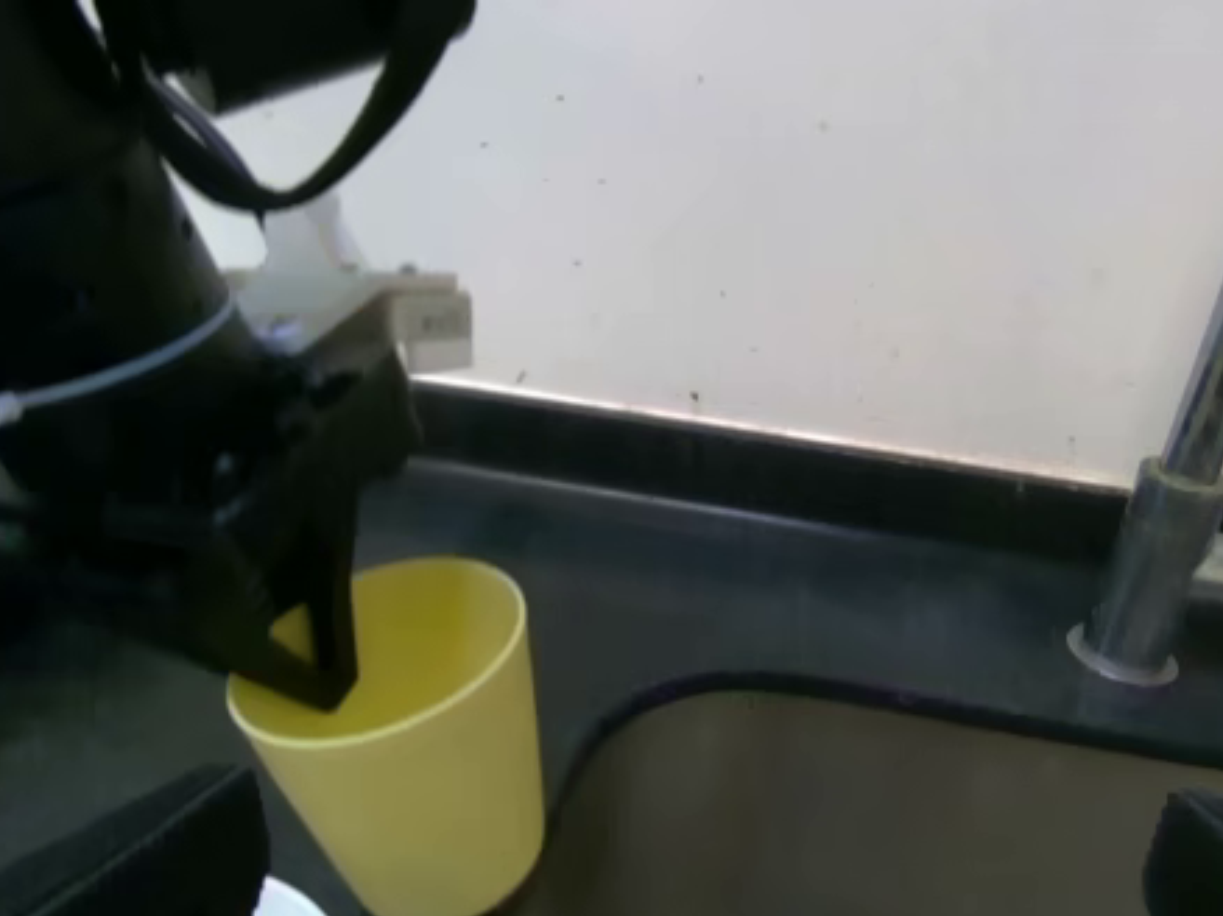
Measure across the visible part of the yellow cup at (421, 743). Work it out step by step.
Physical span ≈ 6.5 cm
Endpoints: (307, 828), (532, 662)
Apparent span = √((532 - 307)² + (828 - 662)²) = 280 px
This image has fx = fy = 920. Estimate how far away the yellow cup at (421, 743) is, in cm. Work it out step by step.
Distance from the camera = focal length × physical span / apparent span = 920 × 6.5 / 280 = 21.4 cm
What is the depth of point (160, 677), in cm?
34.5
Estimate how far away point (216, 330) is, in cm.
18.5
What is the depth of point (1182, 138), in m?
0.42
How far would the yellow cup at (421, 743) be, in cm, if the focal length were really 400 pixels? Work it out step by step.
Distance from the camera = focal length × physical span / apparent span = 400 × 6.5 / 280 = 9.3 cm
